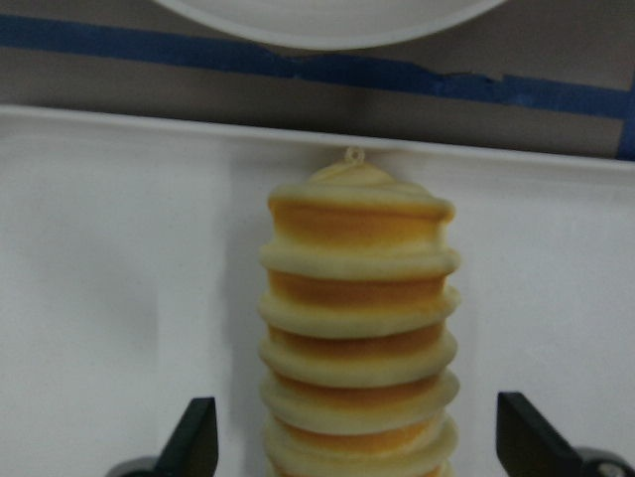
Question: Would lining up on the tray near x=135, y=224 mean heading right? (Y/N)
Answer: N.

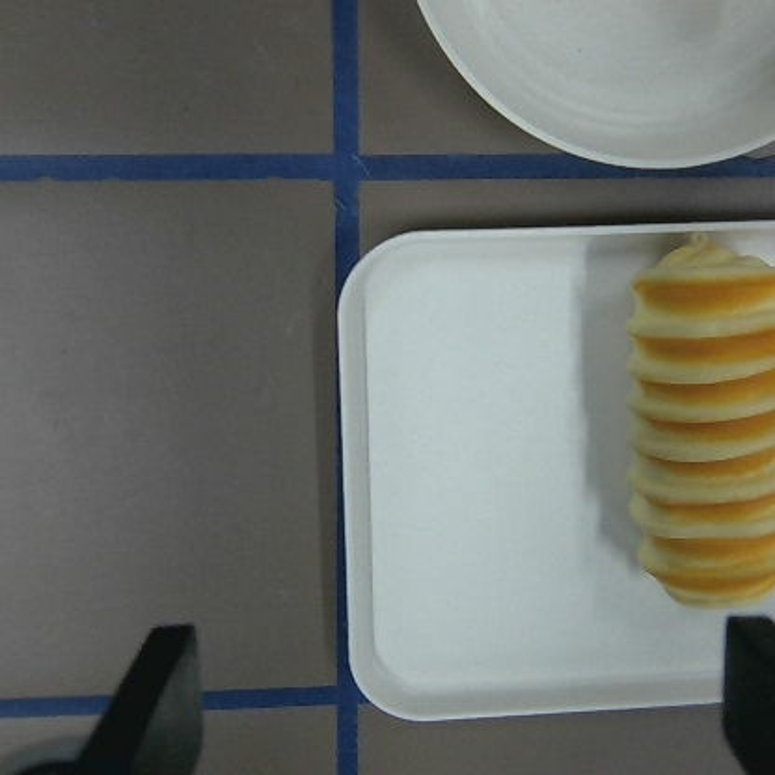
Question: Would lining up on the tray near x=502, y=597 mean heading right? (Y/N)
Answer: Y.

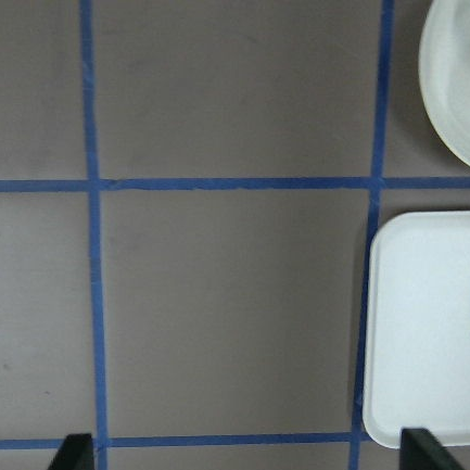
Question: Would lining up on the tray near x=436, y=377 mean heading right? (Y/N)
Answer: Y.

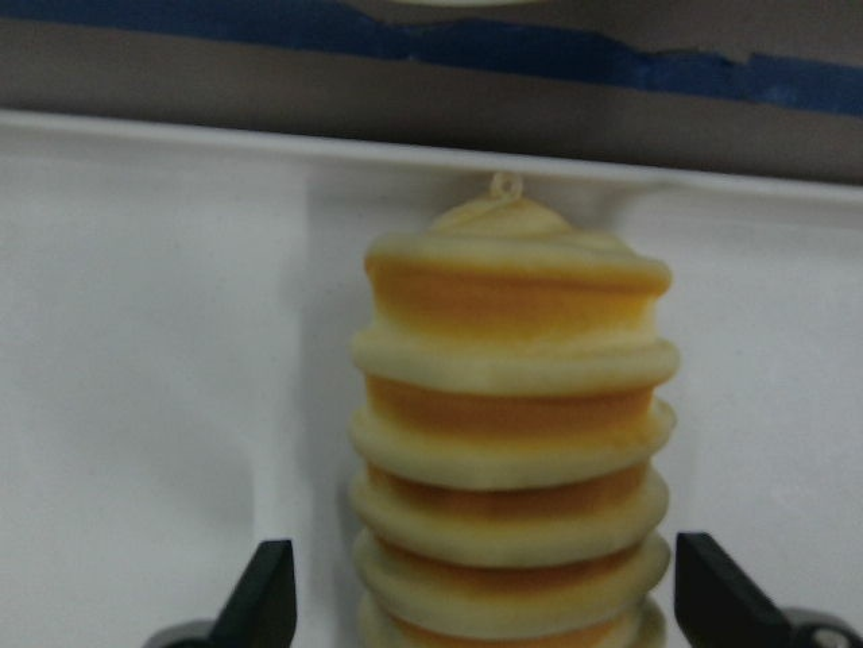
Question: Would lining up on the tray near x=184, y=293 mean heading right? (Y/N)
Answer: N.

